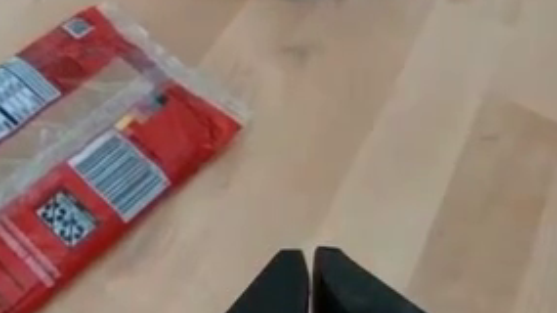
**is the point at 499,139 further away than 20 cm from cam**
Yep.

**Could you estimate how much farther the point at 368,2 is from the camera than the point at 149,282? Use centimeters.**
It's 9.9 cm farther away.

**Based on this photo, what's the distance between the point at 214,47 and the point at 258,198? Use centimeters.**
I get 9.0 cm.

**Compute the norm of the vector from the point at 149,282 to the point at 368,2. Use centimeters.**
I get 20.3 cm.

